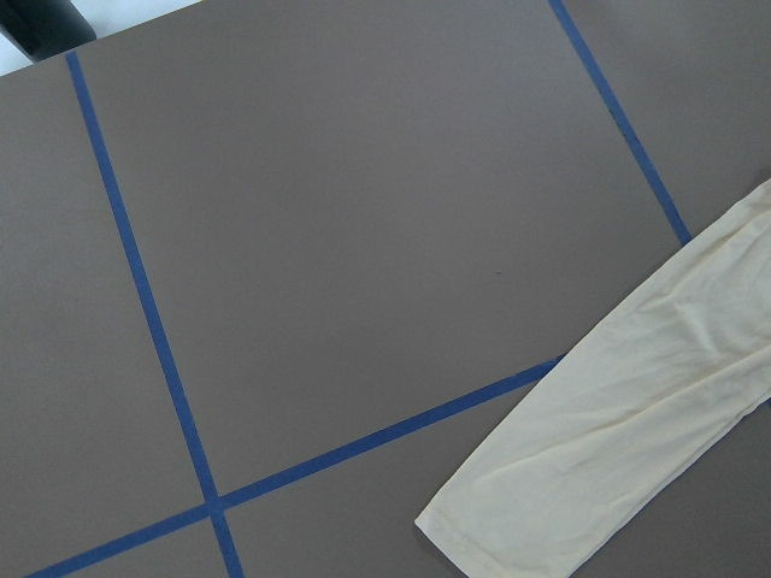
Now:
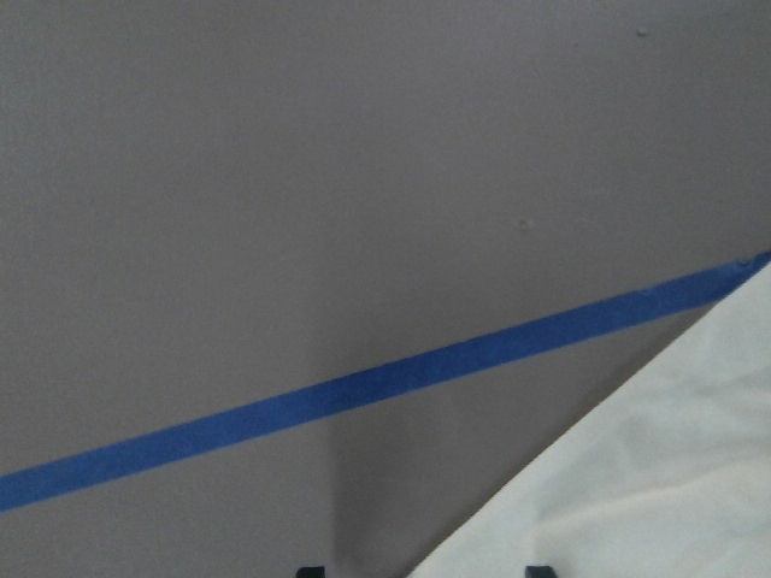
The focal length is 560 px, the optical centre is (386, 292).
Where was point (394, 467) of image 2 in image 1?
[419, 460]
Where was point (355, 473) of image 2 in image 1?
[403, 464]
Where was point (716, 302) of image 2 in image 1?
[542, 378]
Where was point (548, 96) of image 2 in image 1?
[463, 302]
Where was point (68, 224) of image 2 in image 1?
[278, 374]
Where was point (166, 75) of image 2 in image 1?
[311, 311]
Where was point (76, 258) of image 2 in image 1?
[283, 388]
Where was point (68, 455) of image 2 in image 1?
[287, 468]
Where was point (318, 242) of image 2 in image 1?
[378, 371]
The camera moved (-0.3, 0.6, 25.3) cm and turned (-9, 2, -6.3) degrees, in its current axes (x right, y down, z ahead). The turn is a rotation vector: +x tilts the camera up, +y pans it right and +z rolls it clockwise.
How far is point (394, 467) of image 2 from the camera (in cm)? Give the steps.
Match in image 1: (419, 460)
Lens distortion: small
Without the rotation = (419, 460) rotated by (9, -2, 6.3) degrees = (385, 369)
Disparity in y = 369 - 467 = -98 px
Pixels from centre = 369 - 292 = 77 px
Depth = (focal length · move down - pixels from centre · move ahead) / disparity = (560 · 0.6 - 77 · 25.3) / (-98) = (336 - 1948.1) / (-98) = -1612.1 / (-98) = 16.4 cm
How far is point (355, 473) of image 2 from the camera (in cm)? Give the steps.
Match in image 1: (403, 464)
Lens distortion: small
Without the rotation = (403, 464) rotated by (9, -2, 6.3) degrees = (370, 371)
Disparity in y = 371 - 473 = -102 px
Pixels from centre = 371 - 292 = 79 px
Depth = (focal length · move down - pixels from centre · move ahead) / disparity = (560 · 0.6 - 79 · 25.3) / (-102) = (336 - 1998.7) / (-102) = -1662.7 / (-102) = 16.3 cm
